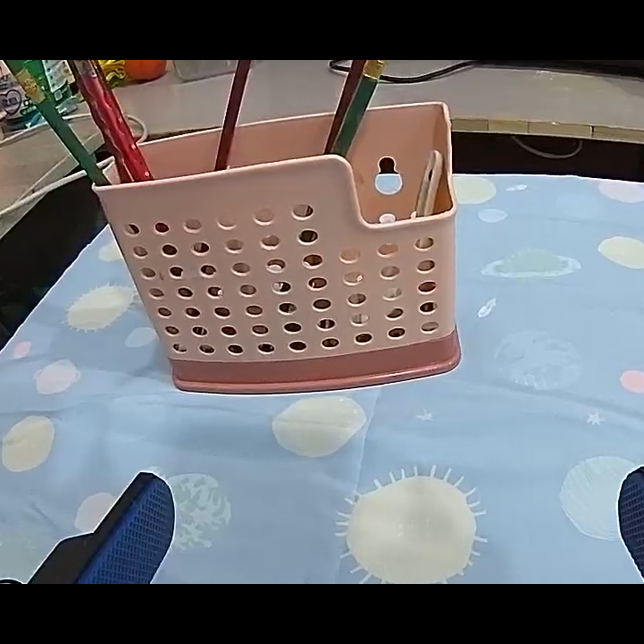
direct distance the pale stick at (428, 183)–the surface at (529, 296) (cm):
12
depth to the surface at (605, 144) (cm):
58
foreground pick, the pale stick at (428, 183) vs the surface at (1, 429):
pale stick at (428, 183)
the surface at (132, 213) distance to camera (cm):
27
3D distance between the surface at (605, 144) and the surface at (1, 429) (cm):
68
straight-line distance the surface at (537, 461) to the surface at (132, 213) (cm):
25
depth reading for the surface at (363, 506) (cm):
27
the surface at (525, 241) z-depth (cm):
42
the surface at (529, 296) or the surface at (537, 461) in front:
surface at (537, 461)
